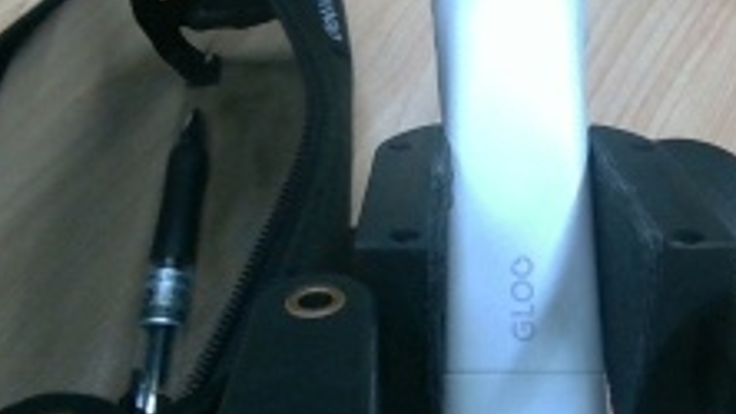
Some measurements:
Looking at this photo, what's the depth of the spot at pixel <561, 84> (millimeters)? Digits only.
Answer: 100
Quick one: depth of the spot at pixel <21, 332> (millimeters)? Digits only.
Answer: 213
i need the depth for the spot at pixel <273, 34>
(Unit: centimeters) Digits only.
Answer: 25.6
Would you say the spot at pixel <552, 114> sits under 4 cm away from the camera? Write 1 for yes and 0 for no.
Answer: 0
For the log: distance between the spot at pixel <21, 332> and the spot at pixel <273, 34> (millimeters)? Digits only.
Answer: 122
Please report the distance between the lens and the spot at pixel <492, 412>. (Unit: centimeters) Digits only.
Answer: 8.6
